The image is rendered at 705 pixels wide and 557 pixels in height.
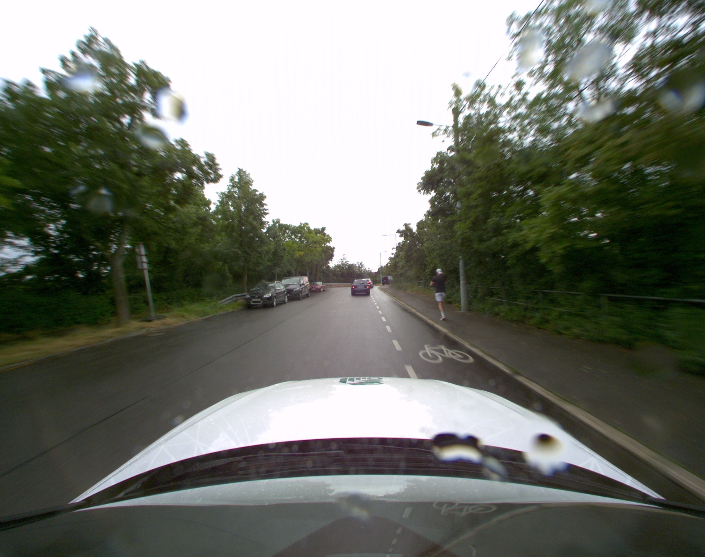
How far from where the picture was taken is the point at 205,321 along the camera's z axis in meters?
11.0

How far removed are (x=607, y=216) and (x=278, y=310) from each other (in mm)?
12817

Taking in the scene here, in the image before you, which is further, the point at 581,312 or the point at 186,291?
the point at 186,291

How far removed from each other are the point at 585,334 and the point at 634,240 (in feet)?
6.74

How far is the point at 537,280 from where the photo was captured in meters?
8.61

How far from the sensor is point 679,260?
4160 millimetres

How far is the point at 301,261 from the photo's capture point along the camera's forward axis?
33.6 metres

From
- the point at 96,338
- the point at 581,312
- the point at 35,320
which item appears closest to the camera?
the point at 581,312

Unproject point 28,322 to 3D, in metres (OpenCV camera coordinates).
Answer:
(-11.04, 1.51, 8.86)

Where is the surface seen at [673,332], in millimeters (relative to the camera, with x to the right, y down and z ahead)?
(4858, 842, 4059)

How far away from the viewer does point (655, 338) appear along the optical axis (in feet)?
14.8

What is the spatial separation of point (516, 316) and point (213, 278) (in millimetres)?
20312

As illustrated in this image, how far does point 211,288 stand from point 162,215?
10.0 metres

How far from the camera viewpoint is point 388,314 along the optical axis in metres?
11.5

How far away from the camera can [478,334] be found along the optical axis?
6.86m

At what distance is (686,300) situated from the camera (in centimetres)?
408

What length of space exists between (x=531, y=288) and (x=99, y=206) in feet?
41.6

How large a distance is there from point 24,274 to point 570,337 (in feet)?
66.4

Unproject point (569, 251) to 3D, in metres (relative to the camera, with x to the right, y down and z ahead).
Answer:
(4.72, -0.57, 5.86)

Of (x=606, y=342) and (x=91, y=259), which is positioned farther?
(x=91, y=259)

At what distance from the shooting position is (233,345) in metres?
6.44

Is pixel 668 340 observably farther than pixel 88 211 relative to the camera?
No

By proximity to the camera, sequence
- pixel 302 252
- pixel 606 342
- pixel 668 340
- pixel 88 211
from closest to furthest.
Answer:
1. pixel 668 340
2. pixel 606 342
3. pixel 88 211
4. pixel 302 252
